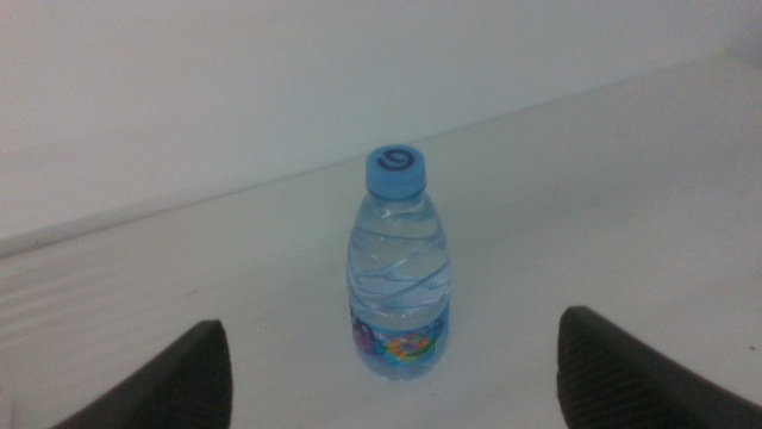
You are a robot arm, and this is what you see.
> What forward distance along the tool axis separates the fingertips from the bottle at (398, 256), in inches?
6.8 inches
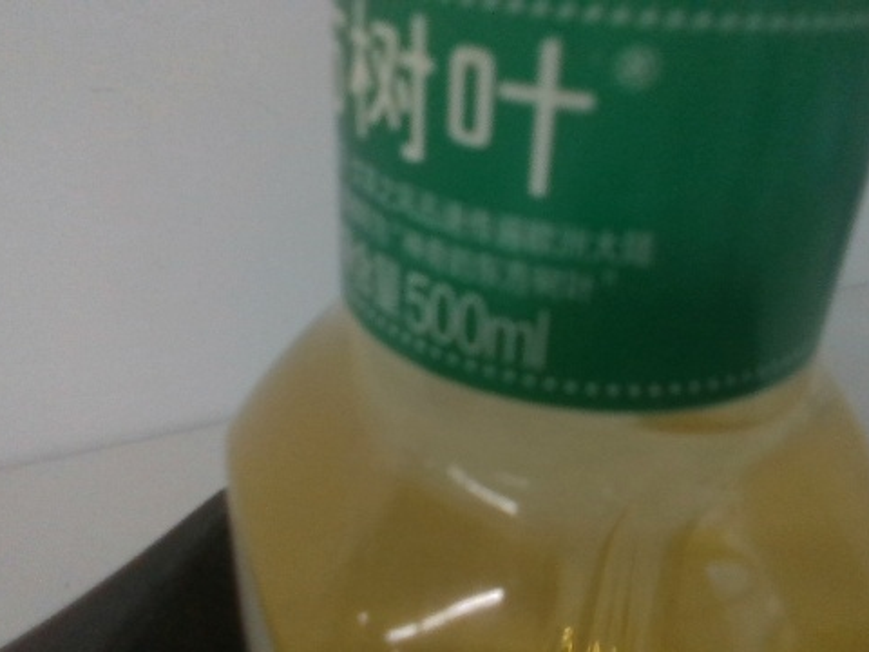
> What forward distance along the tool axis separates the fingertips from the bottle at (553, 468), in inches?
7.7 inches
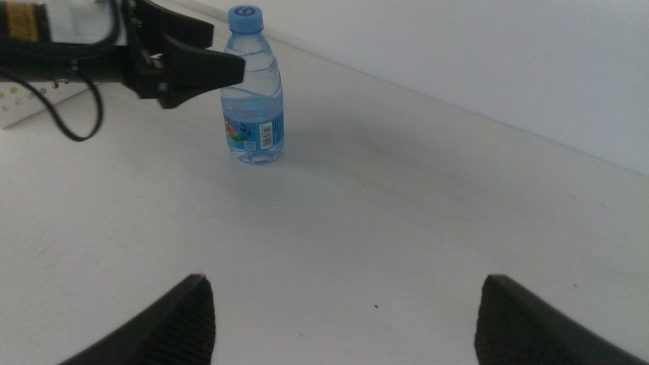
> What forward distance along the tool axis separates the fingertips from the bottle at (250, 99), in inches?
14.1 inches
